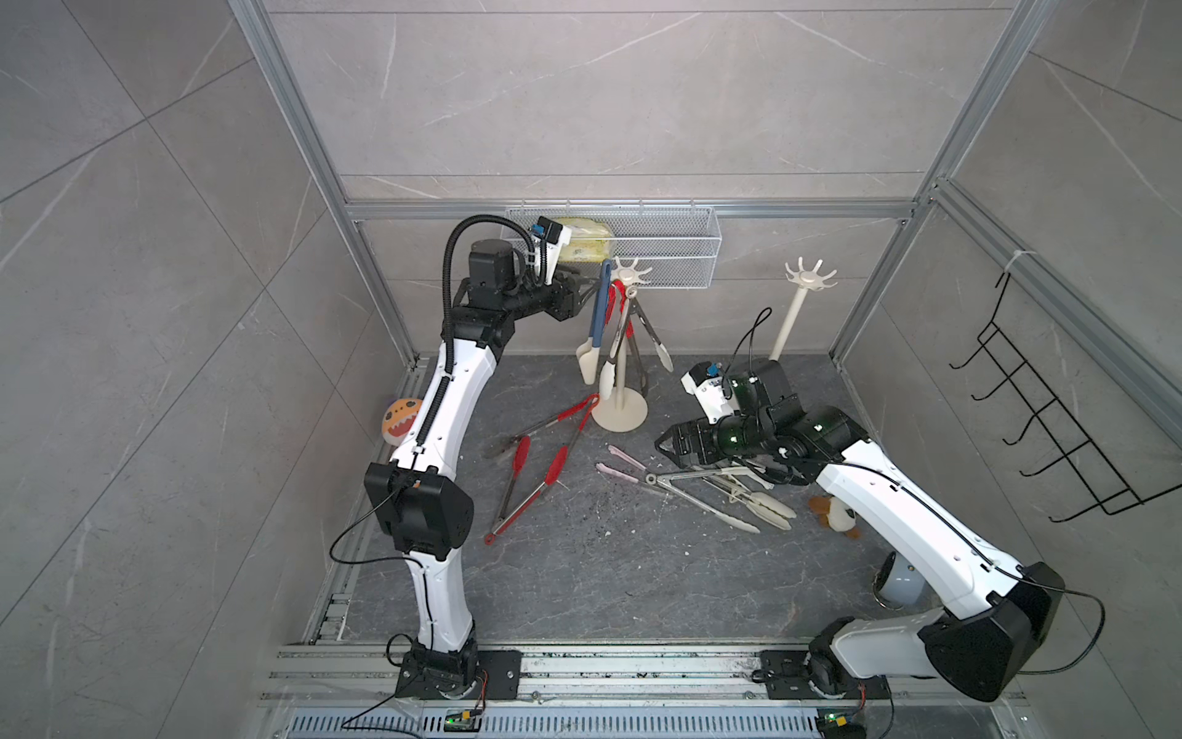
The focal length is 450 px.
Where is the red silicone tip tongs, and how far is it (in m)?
(557, 465), 0.947 m
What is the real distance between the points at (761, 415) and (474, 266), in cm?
42.8
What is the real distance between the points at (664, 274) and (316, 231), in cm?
70.1
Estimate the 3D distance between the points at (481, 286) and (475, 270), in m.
0.023
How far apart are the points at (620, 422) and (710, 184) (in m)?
0.555
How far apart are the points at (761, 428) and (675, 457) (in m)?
0.143
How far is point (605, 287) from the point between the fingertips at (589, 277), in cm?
3.7
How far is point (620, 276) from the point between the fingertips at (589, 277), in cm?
5.8
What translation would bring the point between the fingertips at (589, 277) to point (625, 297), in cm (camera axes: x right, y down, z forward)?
6.2, 3.2, 0.8
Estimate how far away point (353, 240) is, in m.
0.968
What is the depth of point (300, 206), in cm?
83.6
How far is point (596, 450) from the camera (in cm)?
104.0
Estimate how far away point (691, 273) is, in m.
0.988
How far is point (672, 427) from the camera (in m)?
0.655
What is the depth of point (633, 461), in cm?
100.1
